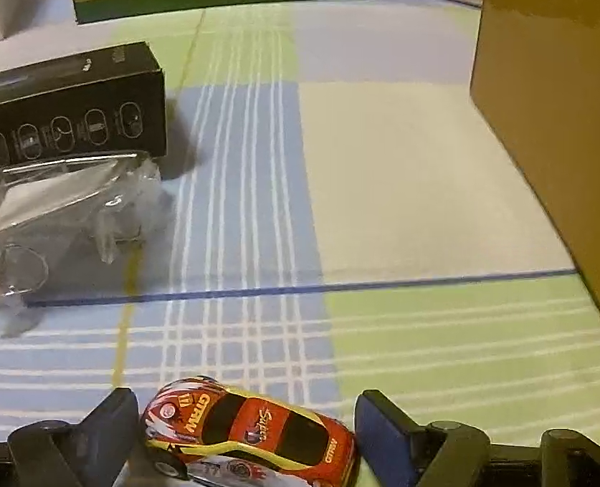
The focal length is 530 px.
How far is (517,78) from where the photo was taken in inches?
10.36

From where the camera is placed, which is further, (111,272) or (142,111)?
(142,111)

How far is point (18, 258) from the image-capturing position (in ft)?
0.60

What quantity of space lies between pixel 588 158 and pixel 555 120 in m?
0.03

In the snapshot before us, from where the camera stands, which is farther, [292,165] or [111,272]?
[292,165]

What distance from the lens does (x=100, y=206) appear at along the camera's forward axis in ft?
0.60

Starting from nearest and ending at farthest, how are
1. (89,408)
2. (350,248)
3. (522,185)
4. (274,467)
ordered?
(274,467) → (89,408) → (350,248) → (522,185)

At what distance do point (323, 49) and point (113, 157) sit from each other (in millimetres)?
217

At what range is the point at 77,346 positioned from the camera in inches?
7.25

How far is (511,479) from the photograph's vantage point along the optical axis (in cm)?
8.6

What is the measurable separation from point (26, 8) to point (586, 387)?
59.2cm

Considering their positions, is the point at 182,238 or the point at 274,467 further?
the point at 182,238

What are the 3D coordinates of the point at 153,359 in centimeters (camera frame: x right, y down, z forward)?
(-5.2, 4.1, 18.2)

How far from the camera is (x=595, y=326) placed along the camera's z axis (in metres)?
0.20

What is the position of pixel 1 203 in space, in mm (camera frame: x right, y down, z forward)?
(-124, -18, 199)

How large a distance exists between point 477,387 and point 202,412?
4.01 inches

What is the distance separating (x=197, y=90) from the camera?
330 millimetres

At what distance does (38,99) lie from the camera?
0.22 metres

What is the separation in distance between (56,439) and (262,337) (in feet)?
0.35

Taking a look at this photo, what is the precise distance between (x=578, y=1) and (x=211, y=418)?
0.21 meters

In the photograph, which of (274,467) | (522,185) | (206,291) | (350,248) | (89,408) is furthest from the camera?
(522,185)

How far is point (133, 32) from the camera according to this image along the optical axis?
41.1 cm

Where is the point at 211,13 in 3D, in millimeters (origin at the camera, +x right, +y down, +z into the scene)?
(-75, -205, 442)
